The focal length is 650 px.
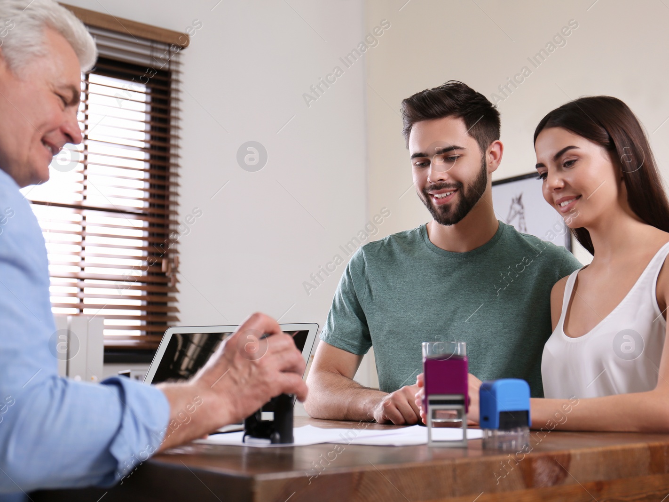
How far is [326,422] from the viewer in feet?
4.45

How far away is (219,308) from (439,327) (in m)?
1.89

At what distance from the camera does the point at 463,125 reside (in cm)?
184

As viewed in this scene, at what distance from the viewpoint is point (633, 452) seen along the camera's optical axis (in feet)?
2.72

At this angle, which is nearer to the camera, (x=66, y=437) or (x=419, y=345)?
(x=66, y=437)

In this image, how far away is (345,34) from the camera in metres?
4.10

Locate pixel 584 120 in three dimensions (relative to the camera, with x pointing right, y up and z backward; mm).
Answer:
(556, 290, -1436)

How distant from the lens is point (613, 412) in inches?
41.3

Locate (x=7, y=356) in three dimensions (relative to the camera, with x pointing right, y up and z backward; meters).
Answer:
(-0.32, -0.10, -0.64)

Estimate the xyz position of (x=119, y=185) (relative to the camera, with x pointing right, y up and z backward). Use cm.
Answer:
(-107, 32, -324)

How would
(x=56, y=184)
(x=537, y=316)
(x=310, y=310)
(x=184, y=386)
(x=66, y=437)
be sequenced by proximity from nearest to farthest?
(x=66, y=437), (x=184, y=386), (x=537, y=316), (x=56, y=184), (x=310, y=310)

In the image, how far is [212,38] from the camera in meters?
3.58

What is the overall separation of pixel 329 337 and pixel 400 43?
102 inches

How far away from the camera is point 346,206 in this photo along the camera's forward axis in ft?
12.9

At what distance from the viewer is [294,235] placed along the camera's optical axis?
3702 millimetres

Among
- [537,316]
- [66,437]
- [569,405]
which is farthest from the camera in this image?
[537,316]

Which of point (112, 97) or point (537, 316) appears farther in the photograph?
point (112, 97)

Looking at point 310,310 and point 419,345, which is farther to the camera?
point 310,310

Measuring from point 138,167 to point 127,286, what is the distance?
0.61 metres

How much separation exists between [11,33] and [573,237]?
2446 mm

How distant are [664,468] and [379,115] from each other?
3407 millimetres

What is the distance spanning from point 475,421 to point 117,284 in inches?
96.7

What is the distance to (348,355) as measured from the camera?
1872 millimetres
